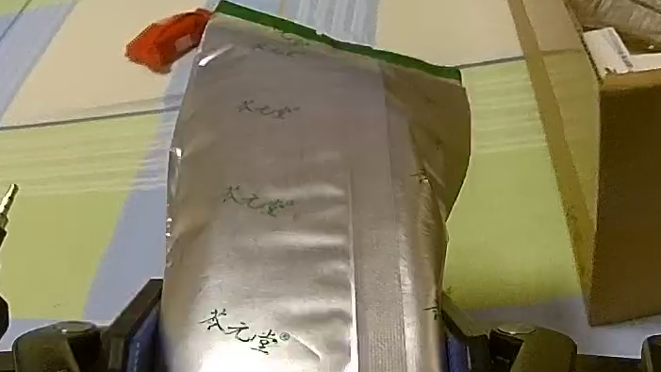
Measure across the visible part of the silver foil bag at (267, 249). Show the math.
True size ~ 4.8 cm
Edges: (168, 244), (443, 260)
Apparent size = sqrt((443 - 168)**2 + (260 - 244)**2) = 275 px
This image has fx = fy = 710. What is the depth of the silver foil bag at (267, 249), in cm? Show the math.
Depth = focal length * true size / apparent size = 710 * 4.8 / 275 = 12.4 cm
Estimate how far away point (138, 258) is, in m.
0.376
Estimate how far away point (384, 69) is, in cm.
15.2
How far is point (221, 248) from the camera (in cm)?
12.0
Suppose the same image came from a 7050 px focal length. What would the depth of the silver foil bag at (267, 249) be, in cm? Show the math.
Depth = focal length * true size / apparent size = 7050 * 4.8 / 275 = 123.1 cm
